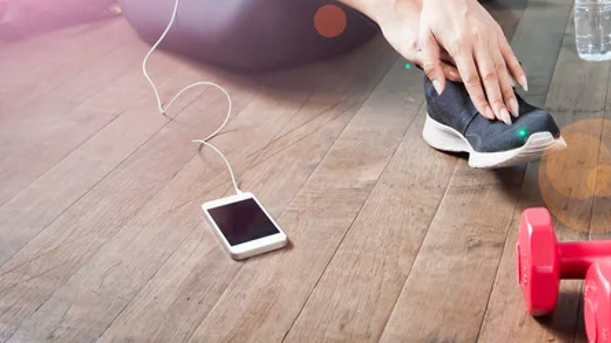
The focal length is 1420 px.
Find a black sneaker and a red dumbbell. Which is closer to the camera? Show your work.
Black sneaker: at (486, 133), depth ≈ 166.6 cm
Red dumbbell: at (580, 255), depth ≈ 140.8 cm
Comparison: 140.8 < 166.6
Answer: red dumbbell
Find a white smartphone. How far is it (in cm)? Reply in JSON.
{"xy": [243, 225], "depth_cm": 160.9}
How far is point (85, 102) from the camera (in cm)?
200.0
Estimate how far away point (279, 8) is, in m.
2.02
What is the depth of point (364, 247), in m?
1.57
